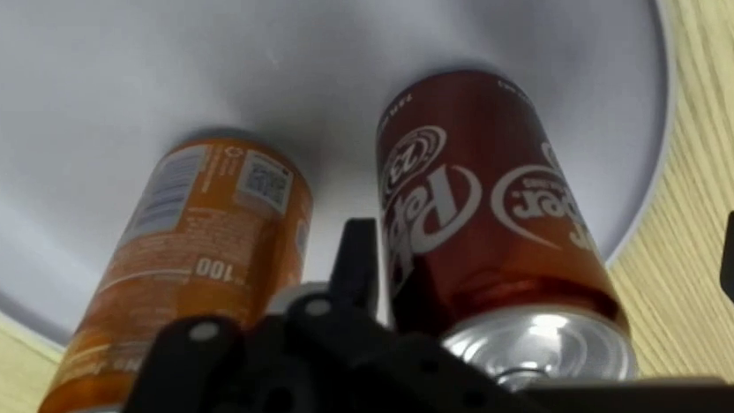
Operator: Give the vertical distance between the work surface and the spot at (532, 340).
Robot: 107 mm
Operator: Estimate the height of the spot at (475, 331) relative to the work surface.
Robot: 107 mm
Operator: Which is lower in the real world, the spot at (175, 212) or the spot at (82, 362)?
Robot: The spot at (175, 212)
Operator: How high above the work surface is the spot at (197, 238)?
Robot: 59 mm
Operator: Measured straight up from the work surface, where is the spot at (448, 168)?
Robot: 57 mm
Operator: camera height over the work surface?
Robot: 193 mm
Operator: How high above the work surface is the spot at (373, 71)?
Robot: 0 mm
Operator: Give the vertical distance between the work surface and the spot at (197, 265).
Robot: 68 mm
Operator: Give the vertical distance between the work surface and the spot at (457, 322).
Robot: 104 mm
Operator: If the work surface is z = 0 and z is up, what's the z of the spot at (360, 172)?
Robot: 0 mm
